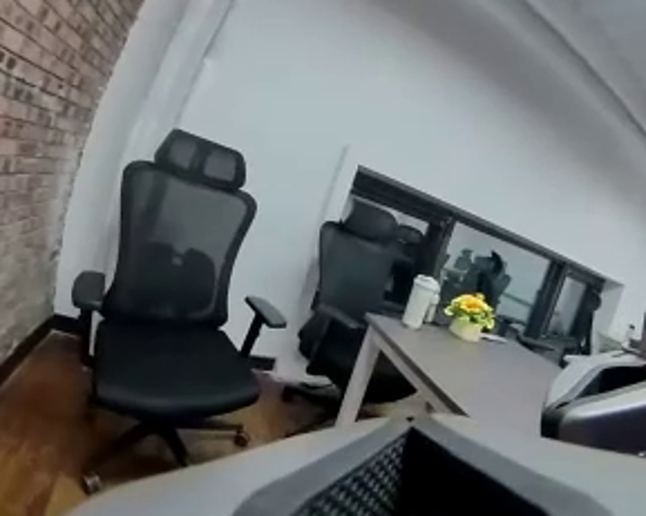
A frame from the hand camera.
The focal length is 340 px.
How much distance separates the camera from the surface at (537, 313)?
114.8 in.

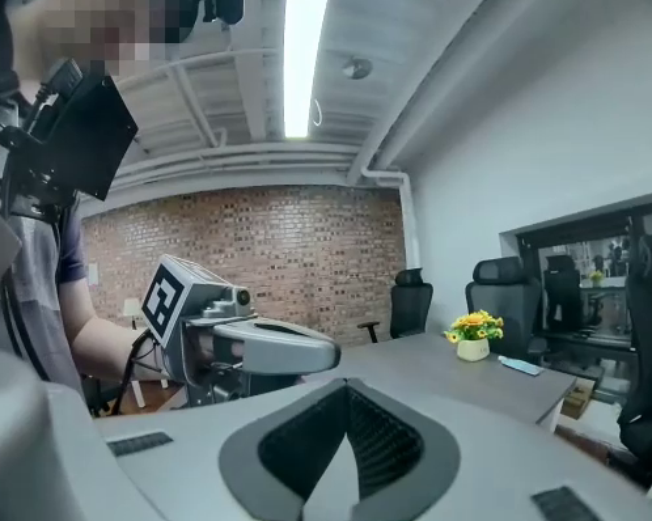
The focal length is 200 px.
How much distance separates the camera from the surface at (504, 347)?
32.7 in.

